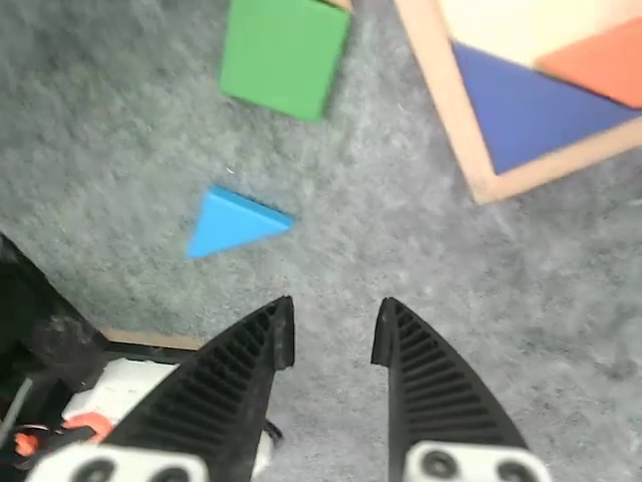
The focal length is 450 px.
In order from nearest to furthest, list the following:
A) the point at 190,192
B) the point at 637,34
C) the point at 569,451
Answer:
the point at 637,34
the point at 190,192
the point at 569,451

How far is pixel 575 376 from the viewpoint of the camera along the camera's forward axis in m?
0.23

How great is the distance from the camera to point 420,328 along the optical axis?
0.375 ft

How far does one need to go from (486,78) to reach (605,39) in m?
0.04

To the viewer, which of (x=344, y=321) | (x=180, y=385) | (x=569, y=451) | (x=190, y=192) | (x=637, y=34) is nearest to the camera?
(x=180, y=385)

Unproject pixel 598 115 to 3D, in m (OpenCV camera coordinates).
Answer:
(0.095, -0.041, 0.155)

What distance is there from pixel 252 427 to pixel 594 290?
172 millimetres

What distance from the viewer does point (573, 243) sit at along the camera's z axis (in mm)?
189

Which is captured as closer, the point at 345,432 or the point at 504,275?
the point at 504,275

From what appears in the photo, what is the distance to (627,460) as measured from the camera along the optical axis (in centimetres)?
26.2

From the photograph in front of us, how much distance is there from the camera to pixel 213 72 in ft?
0.53

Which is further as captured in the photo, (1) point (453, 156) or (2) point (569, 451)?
(2) point (569, 451)

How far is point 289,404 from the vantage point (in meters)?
0.25

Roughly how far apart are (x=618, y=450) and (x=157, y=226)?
27.7cm

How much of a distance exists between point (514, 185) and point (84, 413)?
213 millimetres

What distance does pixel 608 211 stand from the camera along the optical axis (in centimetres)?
18.1

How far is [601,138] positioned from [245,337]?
5.45 inches

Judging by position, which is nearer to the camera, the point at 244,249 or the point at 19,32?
the point at 19,32

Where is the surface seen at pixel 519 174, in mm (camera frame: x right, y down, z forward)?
(74, -22, 167)

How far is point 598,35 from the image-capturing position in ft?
0.47

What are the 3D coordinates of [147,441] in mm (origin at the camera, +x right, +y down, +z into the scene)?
(-30, 36, 81)

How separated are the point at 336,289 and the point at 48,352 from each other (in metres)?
0.14

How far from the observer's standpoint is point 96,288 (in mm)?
215
